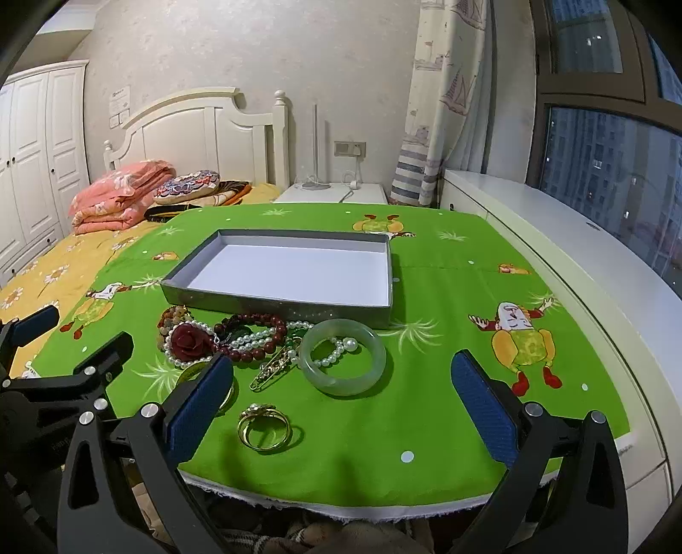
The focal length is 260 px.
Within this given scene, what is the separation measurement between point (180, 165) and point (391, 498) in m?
1.878

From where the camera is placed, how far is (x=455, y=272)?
14.53 inches

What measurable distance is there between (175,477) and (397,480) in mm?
161

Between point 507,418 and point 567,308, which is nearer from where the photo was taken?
point 507,418

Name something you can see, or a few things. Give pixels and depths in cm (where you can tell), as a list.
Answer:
- gold pin [273,369]: 22.5 cm
- pale green jade bangle [343,356]
- white window ledge [576,256]
- shallow grey box [277,307]: 27.2 cm
- gold ring [264,428]
- green cartoon-print cloth [448,298]: 31.6 cm

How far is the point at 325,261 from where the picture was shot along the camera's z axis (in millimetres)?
386

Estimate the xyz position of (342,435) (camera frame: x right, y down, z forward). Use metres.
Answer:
(0.000, 0.118, 0.178)

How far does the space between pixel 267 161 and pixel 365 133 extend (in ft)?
1.900

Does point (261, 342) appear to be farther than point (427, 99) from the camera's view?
No

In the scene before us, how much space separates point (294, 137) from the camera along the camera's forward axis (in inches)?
51.62

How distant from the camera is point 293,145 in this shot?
4.389ft

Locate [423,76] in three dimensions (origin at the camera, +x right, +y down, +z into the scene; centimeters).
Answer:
(36.0, -91.1, 86.5)

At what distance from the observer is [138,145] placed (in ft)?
4.115

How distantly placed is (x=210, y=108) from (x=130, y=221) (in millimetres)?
799

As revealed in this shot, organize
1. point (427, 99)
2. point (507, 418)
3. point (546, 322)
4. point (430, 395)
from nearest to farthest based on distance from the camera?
point (507, 418) < point (430, 395) < point (546, 322) < point (427, 99)

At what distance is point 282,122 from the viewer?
1.219 meters

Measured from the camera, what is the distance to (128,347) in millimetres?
124

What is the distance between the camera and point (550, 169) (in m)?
0.731
